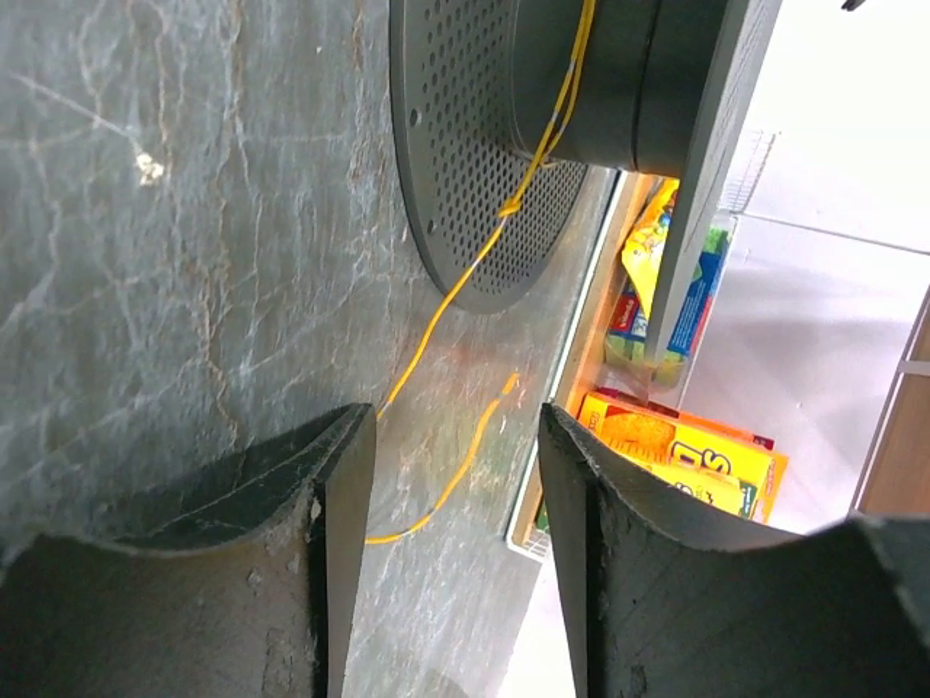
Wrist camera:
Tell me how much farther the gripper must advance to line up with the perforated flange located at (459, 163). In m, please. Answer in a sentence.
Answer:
Along the tool axis, the perforated flange located at (459, 163) sits beyond the tool tip by 0.062 m.
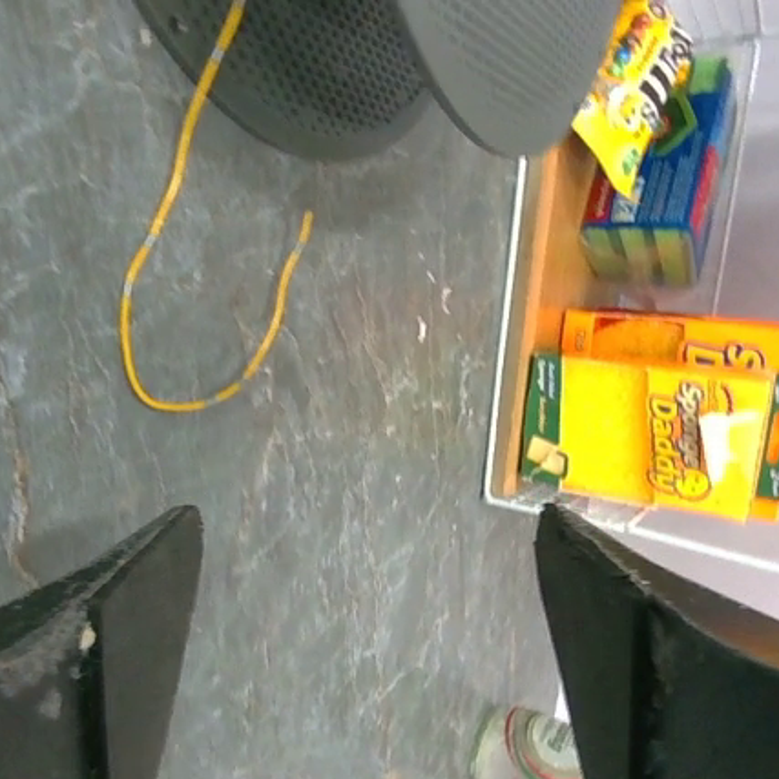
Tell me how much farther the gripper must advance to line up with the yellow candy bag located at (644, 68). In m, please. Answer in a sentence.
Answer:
Along the tool axis, the yellow candy bag located at (644, 68) sits beyond the tool tip by 0.311 m.
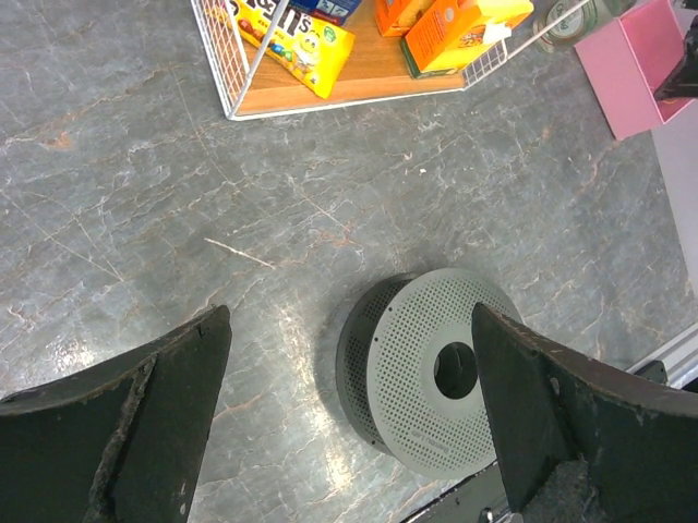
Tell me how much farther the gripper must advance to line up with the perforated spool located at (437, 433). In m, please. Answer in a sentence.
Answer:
Along the tool axis, the perforated spool located at (437, 433) sits beyond the tool tip by 0.052 m.
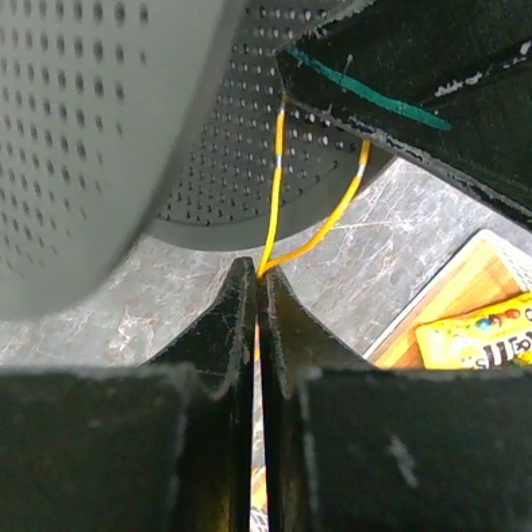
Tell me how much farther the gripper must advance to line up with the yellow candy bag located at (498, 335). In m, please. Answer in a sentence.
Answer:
Along the tool axis, the yellow candy bag located at (498, 335) sits beyond the tool tip by 0.111 m.
